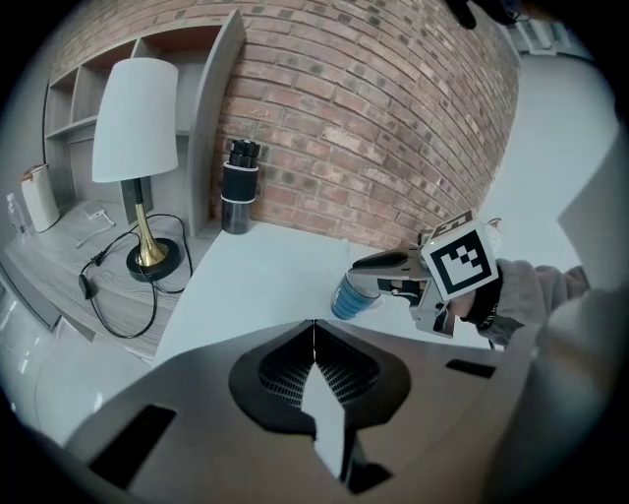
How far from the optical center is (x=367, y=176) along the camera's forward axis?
46.0 centimetres

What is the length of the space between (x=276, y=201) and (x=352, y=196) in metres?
0.261

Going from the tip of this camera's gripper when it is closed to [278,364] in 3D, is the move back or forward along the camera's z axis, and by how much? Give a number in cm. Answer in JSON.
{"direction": "back", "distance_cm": 4.9}

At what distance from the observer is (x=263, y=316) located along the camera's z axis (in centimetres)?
24.5

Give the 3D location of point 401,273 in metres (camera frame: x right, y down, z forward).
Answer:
(0.110, 0.029, 0.169)

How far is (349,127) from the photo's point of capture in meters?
0.359

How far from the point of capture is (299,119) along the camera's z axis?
332 millimetres

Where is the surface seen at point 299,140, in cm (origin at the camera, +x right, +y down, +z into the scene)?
(-4.1, -31.5, 36.7)

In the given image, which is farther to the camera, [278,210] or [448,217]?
[448,217]

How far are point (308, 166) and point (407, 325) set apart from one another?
54.2cm

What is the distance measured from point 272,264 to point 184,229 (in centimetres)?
29.3

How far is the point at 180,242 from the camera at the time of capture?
12.29 inches

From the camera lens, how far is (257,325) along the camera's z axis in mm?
227

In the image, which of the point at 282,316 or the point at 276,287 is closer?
the point at 282,316

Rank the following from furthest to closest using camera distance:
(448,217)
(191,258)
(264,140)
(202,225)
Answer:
(448,217)
(202,225)
(264,140)
(191,258)

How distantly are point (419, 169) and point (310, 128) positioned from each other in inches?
16.97

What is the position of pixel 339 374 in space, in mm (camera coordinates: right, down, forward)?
(15, 73, 71)

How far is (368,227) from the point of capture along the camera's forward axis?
586mm

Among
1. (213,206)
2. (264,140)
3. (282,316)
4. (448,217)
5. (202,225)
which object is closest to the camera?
(282,316)

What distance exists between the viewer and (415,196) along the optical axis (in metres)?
0.526

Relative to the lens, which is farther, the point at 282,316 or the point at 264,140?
the point at 264,140

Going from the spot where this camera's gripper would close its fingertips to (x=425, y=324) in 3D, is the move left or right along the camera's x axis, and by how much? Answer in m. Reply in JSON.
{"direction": "right", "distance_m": 0.143}

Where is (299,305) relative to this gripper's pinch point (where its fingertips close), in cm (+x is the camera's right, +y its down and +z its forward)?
(-3.7, 6.1, 18.2)

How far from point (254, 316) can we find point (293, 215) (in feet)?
1.184

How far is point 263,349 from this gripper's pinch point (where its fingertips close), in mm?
60

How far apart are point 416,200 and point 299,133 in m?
0.521

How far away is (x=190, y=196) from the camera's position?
0.288 m
